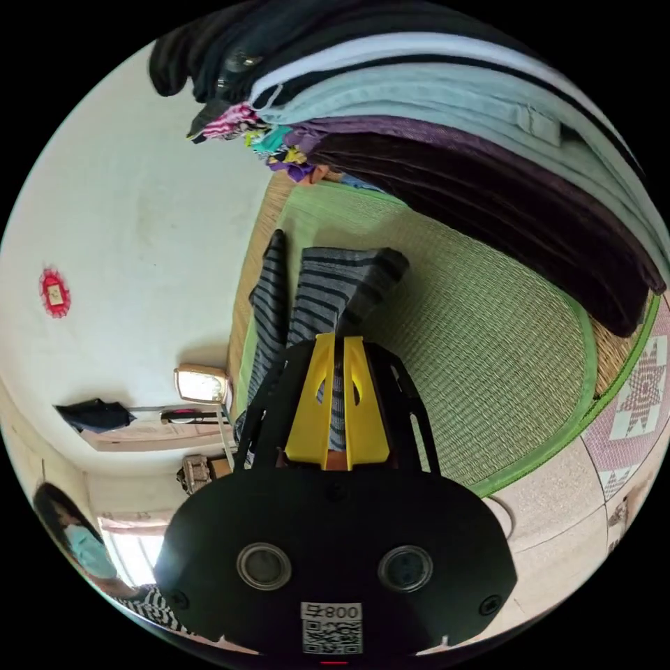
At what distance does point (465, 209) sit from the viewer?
10.6 cm

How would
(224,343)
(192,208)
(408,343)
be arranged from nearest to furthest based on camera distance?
(408,343)
(192,208)
(224,343)

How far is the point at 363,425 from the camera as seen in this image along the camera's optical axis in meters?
0.069

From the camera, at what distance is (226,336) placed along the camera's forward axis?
2.964 ft

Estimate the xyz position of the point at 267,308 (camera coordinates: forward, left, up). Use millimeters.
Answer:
(395, 149, 68)

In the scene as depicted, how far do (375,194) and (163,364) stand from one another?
3.836ft

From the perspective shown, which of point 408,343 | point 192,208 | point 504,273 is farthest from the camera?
point 192,208

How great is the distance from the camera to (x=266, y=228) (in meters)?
0.520

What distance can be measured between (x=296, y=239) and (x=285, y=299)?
0.131 meters

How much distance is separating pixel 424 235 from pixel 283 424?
20.9cm

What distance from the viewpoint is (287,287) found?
393 mm

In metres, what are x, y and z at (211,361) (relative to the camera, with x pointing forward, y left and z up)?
(0.961, 0.710, -0.115)

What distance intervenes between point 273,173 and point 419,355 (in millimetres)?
730

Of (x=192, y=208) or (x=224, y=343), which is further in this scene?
(x=224, y=343)

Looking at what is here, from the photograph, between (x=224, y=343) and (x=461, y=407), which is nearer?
(x=461, y=407)

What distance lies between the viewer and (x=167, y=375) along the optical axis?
84.1 cm

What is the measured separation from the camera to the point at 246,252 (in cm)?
67.0

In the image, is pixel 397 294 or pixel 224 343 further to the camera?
pixel 224 343

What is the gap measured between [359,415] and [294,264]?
1.217ft

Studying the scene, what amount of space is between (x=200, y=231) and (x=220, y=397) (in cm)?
96.6

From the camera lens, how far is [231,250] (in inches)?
24.95

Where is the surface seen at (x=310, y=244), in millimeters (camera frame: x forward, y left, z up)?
(336, 50, 178)

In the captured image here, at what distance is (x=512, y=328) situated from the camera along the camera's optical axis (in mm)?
120
